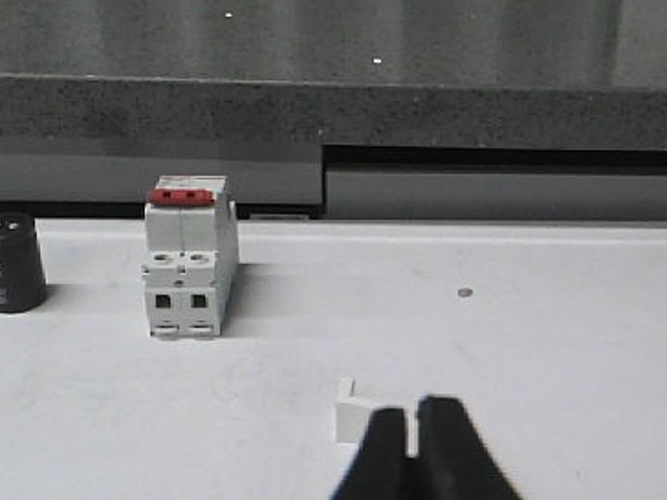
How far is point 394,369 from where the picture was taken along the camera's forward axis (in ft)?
1.467

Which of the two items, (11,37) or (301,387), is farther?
(11,37)

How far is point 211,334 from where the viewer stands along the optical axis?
0.472m

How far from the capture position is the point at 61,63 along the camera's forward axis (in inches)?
22.24

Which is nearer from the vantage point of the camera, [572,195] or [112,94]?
[112,94]

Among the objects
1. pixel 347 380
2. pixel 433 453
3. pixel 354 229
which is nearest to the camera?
pixel 433 453

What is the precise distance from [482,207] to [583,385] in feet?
0.617

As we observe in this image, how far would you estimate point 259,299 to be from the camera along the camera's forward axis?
19.94 inches

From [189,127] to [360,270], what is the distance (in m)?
0.135

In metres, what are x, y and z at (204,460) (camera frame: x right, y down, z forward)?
(-0.054, 0.089, 0.392)

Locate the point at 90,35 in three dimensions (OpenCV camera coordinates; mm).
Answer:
(-162, -144, 621)

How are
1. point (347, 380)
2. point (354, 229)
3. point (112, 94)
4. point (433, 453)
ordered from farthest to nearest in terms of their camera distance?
point (354, 229) → point (112, 94) → point (347, 380) → point (433, 453)

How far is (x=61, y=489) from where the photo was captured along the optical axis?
37.8 cm

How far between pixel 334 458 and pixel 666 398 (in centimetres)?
16.2

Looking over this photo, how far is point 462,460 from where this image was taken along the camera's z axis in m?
0.095

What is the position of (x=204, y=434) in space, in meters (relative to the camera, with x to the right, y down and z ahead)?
(-0.056, 0.081, 0.406)

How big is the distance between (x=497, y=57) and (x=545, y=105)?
0.228ft

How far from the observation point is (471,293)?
20.07 inches

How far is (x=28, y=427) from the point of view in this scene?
1.357 ft

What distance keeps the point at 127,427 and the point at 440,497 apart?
343 mm

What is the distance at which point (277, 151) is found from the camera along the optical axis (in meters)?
0.581

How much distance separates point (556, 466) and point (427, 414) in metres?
0.293
